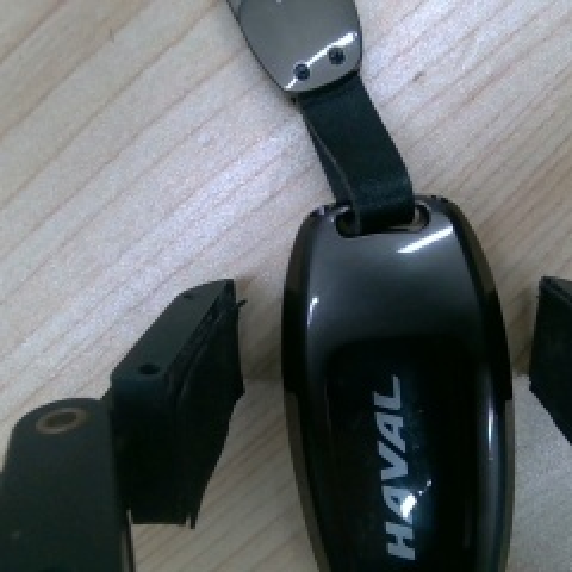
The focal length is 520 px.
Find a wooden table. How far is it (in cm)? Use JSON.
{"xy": [8, 179], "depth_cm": 10.5}
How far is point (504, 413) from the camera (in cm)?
8.3
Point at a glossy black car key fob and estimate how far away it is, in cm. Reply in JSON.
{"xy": [396, 394], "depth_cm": 9.0}
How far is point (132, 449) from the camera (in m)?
0.065
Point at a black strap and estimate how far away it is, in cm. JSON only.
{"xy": [361, 144], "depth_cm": 8.9}
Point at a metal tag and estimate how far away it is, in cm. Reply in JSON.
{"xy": [299, 36], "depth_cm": 9.2}
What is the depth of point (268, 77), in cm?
10.2
